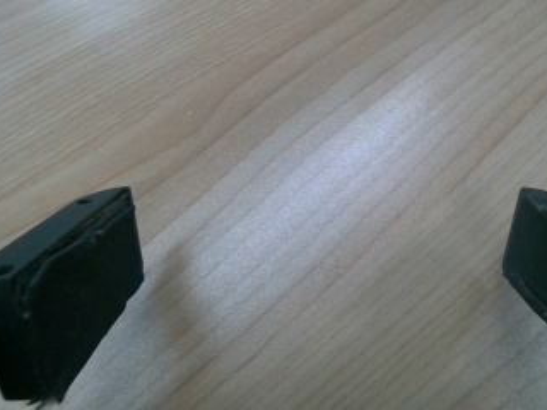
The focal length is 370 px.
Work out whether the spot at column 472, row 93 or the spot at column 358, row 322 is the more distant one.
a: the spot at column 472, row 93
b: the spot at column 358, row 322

a

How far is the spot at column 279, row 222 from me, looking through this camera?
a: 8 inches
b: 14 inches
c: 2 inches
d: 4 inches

d

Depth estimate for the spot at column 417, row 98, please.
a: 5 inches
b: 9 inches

a

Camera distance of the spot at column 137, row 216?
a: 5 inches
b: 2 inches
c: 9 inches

a

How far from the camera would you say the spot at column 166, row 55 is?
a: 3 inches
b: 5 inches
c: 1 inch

b

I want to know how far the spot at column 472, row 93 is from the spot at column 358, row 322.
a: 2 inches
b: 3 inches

b

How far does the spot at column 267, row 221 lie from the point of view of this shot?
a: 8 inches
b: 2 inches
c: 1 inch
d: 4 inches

d

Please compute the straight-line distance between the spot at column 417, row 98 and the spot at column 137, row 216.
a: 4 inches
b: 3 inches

a

